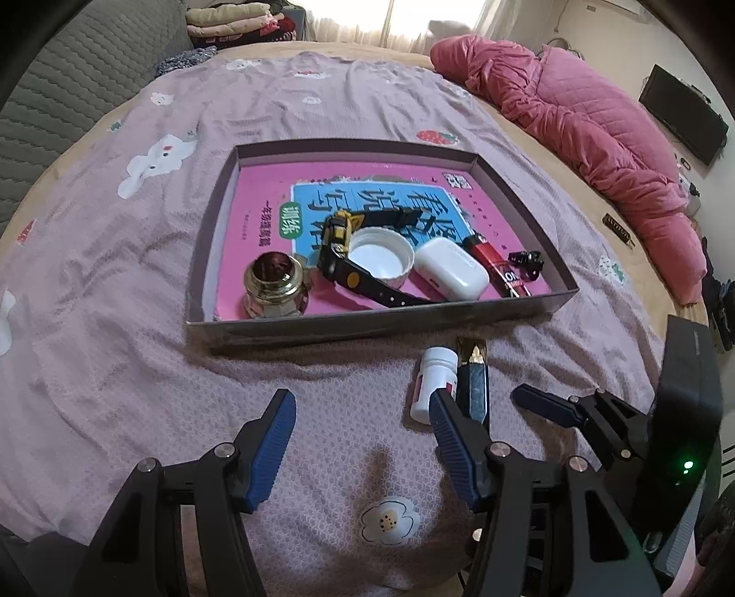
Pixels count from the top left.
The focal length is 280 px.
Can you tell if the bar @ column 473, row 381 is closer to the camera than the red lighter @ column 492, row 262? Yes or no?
Yes

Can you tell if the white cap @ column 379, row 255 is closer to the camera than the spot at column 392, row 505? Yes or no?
No

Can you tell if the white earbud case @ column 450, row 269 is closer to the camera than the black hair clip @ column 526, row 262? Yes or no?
Yes

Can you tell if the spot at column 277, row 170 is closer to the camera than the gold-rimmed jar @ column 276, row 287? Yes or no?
No

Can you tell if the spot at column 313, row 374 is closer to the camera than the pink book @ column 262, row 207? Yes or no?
Yes

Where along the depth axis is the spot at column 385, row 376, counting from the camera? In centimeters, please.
18.1 cm

